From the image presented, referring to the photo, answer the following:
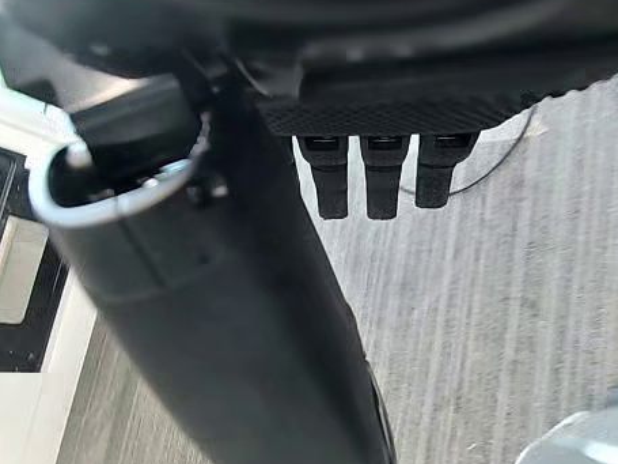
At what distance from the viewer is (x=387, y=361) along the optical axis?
2.385 ft

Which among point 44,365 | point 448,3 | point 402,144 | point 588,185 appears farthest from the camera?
point 44,365

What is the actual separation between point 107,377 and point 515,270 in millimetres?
1165

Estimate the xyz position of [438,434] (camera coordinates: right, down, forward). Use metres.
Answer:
(0.206, 0.326, 0.633)

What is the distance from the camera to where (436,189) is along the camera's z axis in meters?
0.154

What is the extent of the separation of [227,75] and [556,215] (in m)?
0.670

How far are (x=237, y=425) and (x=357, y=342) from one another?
0.086 ft

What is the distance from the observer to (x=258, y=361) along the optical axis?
6.4 centimetres

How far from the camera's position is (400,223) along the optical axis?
0.787m

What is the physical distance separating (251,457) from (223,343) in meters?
0.027

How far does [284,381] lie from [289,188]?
31 millimetres

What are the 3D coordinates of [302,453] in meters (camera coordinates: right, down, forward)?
(-0.001, 0.041, 0.075)

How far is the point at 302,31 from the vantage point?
4.8 centimetres

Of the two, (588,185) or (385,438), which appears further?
(588,185)

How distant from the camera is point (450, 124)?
0.083m

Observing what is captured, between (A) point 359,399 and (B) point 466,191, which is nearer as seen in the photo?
(A) point 359,399

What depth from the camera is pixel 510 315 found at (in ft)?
1.992

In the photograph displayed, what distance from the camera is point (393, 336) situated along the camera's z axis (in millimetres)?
732

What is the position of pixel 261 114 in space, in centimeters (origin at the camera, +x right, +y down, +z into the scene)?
(-0.7, -1.7, 6.3)

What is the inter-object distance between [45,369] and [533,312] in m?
1.330

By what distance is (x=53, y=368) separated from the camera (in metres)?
1.288

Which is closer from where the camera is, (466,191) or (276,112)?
(276,112)

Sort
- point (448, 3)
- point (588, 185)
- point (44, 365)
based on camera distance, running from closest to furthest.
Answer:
point (448, 3) < point (588, 185) < point (44, 365)
